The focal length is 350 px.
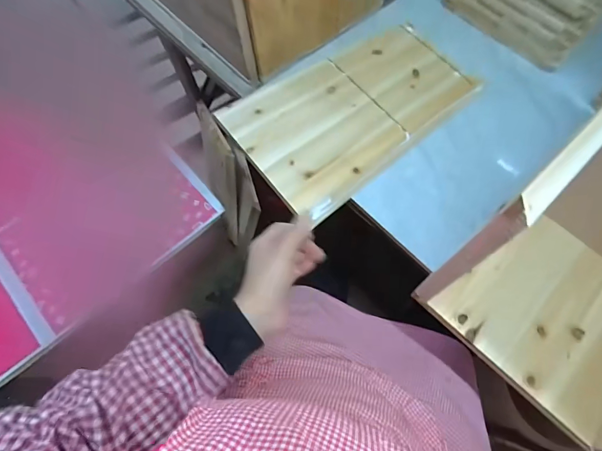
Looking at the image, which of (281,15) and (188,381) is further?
(281,15)

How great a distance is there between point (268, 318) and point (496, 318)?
25.7 cm

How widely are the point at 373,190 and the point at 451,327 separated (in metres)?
0.20

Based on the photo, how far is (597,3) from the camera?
453 millimetres

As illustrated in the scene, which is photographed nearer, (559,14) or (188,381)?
(188,381)

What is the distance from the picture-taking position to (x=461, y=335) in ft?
1.25

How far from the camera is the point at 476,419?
1.569 feet

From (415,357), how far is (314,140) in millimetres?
364

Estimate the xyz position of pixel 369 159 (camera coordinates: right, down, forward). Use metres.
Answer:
(0.096, -0.091, 0.480)

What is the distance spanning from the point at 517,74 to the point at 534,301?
38.4 cm

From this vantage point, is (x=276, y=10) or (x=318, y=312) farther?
(x=318, y=312)

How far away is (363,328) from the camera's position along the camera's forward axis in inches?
23.22

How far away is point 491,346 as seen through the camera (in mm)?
373

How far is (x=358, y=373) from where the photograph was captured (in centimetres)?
48.4

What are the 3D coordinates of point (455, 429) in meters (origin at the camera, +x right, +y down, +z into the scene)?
(0.207, 0.272, 0.452)

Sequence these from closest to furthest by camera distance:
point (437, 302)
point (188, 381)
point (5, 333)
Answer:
point (188, 381), point (437, 302), point (5, 333)

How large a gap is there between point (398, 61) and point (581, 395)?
514 mm

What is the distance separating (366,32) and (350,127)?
213 millimetres

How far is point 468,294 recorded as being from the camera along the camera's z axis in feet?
1.30

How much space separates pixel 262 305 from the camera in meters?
0.37

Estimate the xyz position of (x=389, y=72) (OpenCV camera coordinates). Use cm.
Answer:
(13.9, -23.8, 53.8)

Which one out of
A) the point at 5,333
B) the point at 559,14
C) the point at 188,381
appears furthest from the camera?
the point at 5,333

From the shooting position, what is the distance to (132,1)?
26.70 inches
